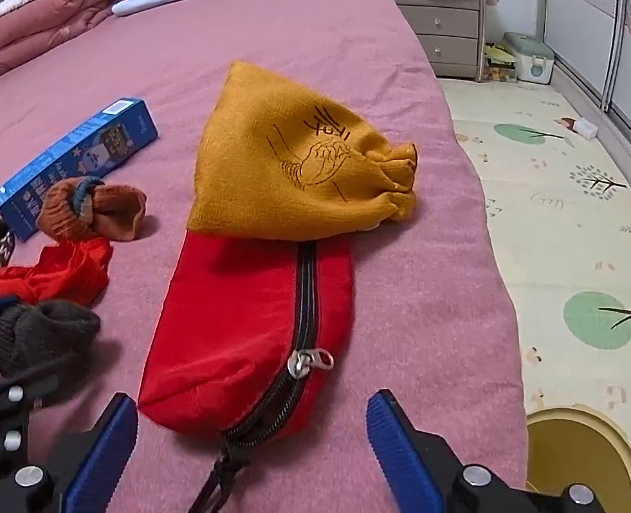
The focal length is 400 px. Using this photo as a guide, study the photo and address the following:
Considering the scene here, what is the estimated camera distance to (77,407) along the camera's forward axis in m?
0.177

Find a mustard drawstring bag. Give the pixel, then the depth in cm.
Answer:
[305,172], 22.1 cm

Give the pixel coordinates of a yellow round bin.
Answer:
[586, 442]

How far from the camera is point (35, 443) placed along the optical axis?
160 millimetres

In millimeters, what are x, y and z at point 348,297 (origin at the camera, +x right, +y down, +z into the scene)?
(18, 21, 209)

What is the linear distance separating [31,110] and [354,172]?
711 mm

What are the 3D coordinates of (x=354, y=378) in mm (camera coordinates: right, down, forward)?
(20, 58, 185)

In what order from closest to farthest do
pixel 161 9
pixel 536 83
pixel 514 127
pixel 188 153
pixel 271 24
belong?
pixel 188 153 → pixel 271 24 → pixel 161 9 → pixel 514 127 → pixel 536 83

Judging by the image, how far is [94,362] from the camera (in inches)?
7.77

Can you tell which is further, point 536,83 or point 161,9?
point 536,83

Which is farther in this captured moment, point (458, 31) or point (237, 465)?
point (458, 31)

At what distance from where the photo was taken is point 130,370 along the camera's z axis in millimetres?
193

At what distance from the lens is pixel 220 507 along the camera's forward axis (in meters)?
0.141

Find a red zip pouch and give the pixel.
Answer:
[254,333]

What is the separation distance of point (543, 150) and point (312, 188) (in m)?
1.287

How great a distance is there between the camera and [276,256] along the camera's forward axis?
220 mm

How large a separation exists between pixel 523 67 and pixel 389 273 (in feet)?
6.049

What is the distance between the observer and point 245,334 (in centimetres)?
17.1

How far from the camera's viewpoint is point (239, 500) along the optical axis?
0.145m

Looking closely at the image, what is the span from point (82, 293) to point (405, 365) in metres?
0.200
